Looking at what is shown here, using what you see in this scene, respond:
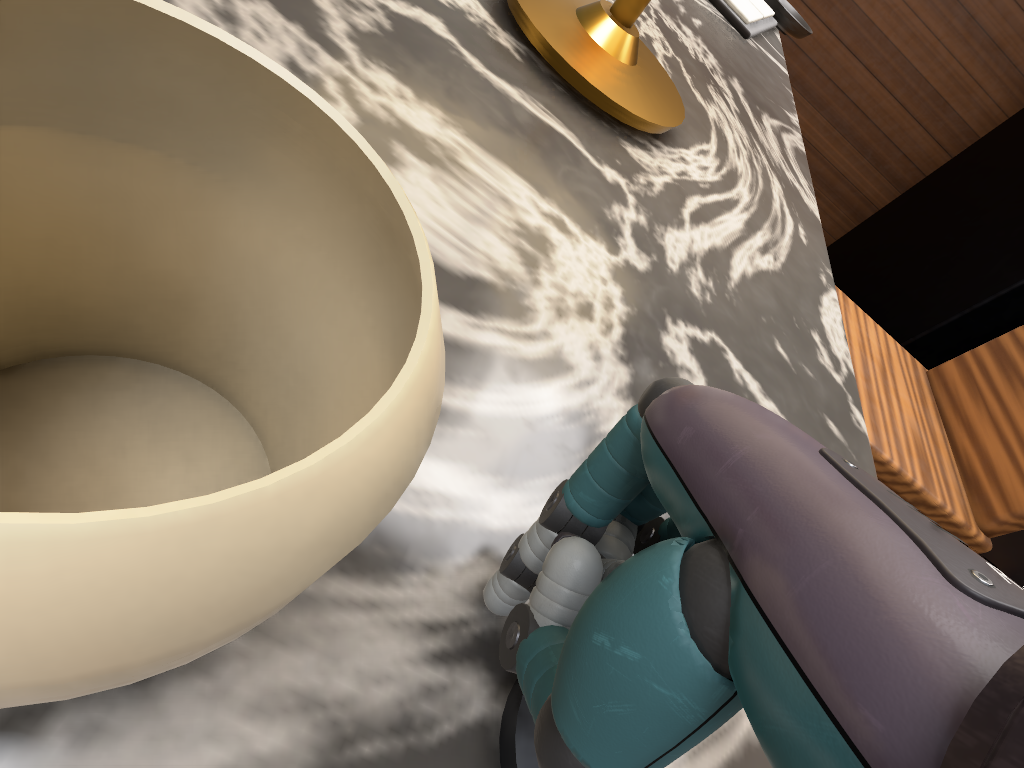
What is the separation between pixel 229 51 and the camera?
0.09 metres

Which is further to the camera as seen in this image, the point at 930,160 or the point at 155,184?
the point at 930,160

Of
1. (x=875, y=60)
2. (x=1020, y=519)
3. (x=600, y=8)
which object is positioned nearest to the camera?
(x=600, y=8)

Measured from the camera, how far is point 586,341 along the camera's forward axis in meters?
0.29

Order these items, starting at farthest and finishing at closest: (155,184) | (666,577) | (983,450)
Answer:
(983,450)
(155,184)
(666,577)

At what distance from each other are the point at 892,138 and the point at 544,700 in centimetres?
343.1

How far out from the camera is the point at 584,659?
0.10 meters

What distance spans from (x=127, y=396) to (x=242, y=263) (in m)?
0.06

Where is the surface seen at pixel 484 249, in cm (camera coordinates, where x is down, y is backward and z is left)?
(-6.9, -28.6, 1.4)

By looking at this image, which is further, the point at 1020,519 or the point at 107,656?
the point at 1020,519

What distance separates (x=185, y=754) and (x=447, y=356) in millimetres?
152

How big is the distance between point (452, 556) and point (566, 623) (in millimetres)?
60

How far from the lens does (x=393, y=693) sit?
0.16 meters

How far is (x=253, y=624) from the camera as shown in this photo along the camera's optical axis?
0.258 ft

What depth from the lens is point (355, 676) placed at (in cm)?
15.6

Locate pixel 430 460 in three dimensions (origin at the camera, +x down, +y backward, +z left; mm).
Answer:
(28, -205, 30)

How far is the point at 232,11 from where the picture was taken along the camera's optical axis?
10.64 inches

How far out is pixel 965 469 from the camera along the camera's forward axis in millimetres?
1205

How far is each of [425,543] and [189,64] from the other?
0.473 feet

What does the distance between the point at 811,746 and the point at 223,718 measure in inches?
5.22

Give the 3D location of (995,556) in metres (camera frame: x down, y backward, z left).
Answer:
(0.477, -1.539, -1.336)

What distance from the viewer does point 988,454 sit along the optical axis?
3.884 ft

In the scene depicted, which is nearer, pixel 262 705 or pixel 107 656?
pixel 107 656
